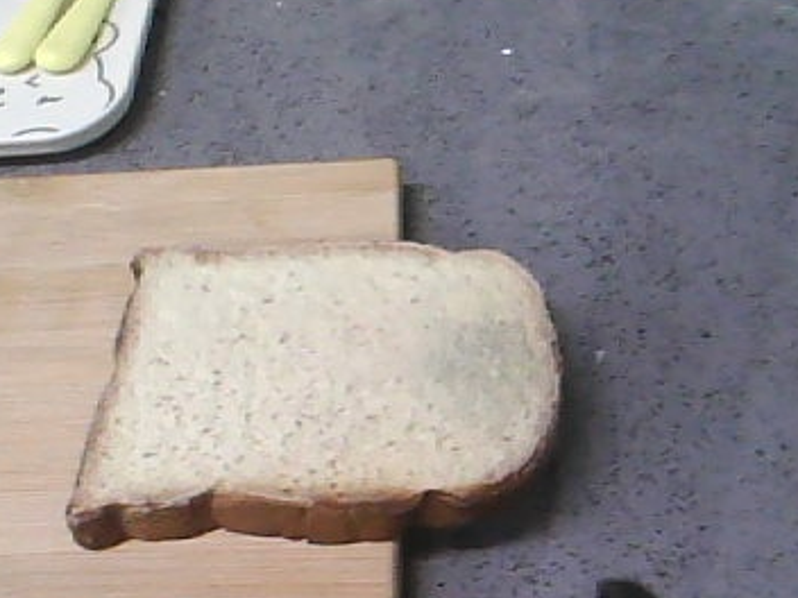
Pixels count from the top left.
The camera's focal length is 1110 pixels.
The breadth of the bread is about 5.3 inches.
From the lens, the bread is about 12.8 inches away.
